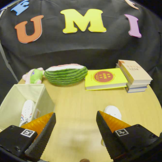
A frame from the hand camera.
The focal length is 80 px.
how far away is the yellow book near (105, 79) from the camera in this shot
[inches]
It's 19 inches away.
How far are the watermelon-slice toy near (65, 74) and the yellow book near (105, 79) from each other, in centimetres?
Just about 25 centimetres.
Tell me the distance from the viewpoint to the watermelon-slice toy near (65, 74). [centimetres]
About 46 centimetres from the camera.
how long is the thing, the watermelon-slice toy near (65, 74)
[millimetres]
It comes to about 281 millimetres.
